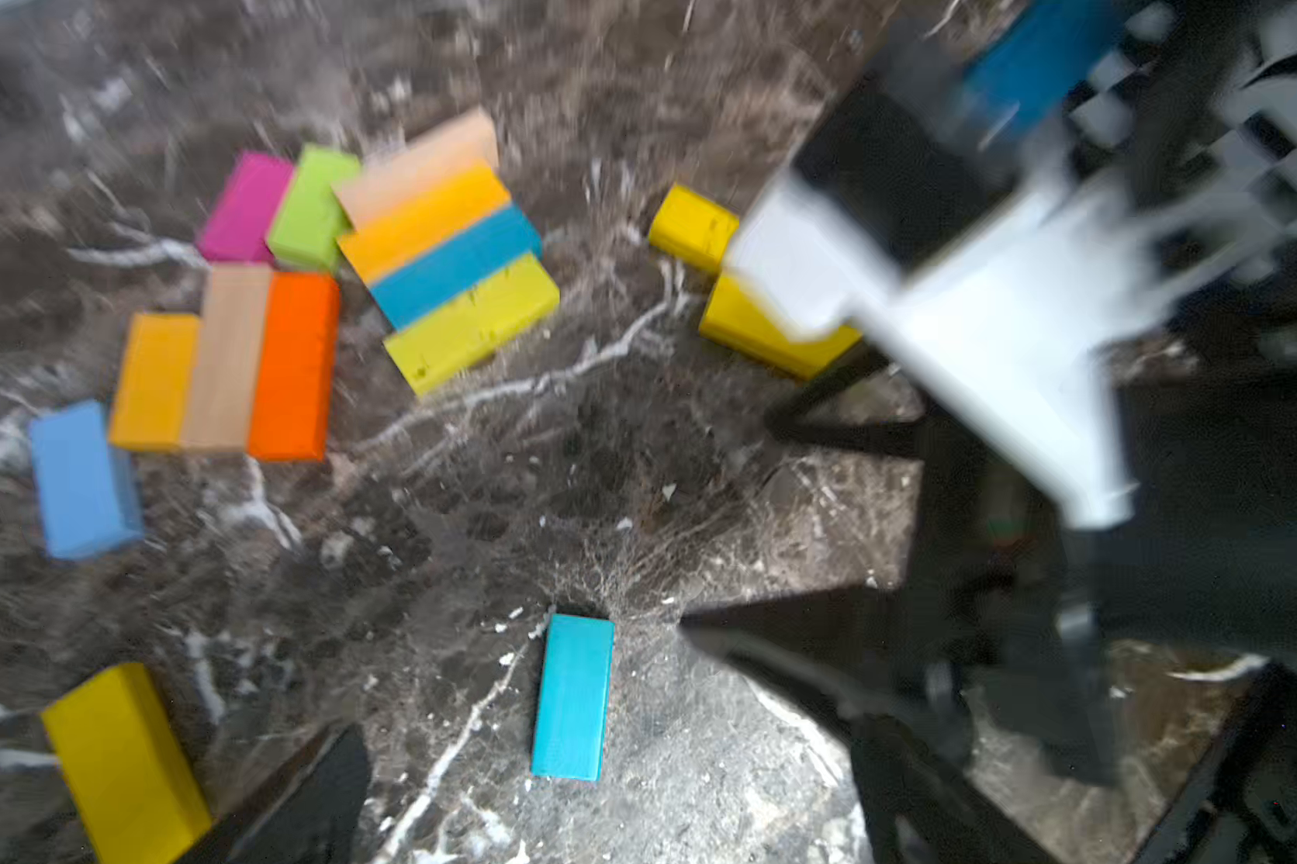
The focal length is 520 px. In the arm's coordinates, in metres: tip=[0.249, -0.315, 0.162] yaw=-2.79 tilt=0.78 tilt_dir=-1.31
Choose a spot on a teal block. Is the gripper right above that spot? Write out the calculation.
Teal block: pixel (572, 694)
Going straight down, the gripper lands at: (574, 670)
Gap right in the image ≈ -0.001 m
Gap up in the image ≈ -0.008 m
Image right, in the arm's axes = (cos(yaw), sin(yaw)) = (cos(-2.79), sin(-2.79)) = (-0.939, -0.344)
Image up, in the arm's axes = (-sin(yaw), cos(yaw)) = (0.344, -0.939)
Move = gap right × image right + gap up × image up = -0.001 × (-0.939, -0.344) + (-0.008) × (0.344, -0.939) = (-0.002, 0.008) m
New position = tip + move = (0.249, -0.315) + (-0.002, 0.008) = (0.247, -0.307) m
Length of the move = √((-0.002)² + 0.008²) = 0.008 m
Lined up (within 0.02 m)? 0.008 < 0.02, so yes
